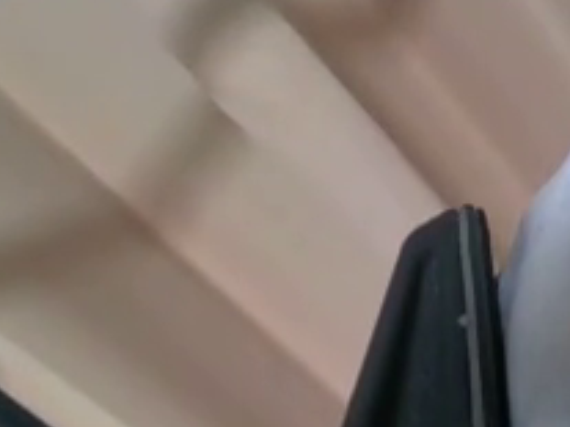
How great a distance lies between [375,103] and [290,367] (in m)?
0.243

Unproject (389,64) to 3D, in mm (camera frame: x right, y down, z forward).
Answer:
(74, -103, 632)

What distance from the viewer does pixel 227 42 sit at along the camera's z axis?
53.0 centimetres

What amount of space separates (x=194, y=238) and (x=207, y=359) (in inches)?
3.73

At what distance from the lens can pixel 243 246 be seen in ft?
2.218

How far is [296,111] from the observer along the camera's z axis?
0.550 metres

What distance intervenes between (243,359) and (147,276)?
10.4 cm

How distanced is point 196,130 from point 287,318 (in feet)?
0.564

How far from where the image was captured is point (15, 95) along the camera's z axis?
620 millimetres

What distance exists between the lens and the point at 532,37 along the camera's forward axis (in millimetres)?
609

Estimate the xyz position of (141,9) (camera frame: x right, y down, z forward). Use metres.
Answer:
(-0.075, -0.111, 0.523)

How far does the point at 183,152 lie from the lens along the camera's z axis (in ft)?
2.087

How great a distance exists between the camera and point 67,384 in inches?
24.65

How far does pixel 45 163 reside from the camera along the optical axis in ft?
2.073

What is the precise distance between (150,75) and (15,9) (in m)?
0.085

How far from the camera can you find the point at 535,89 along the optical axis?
0.633 metres

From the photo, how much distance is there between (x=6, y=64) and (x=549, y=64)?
1.165 feet

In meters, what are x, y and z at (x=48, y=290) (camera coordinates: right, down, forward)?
(-0.153, 0.052, 0.626)
